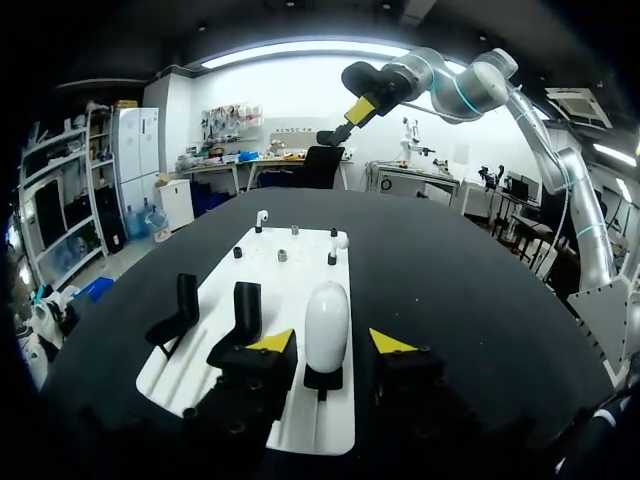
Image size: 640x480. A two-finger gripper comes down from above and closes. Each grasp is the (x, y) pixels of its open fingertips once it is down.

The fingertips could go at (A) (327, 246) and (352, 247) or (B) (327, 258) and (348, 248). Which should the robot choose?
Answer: A

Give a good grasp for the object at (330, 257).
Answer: [[323, 251], [353, 254]]

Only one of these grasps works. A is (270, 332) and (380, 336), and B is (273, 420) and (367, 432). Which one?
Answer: A

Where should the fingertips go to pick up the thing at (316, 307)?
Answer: [[286, 342], [364, 347]]

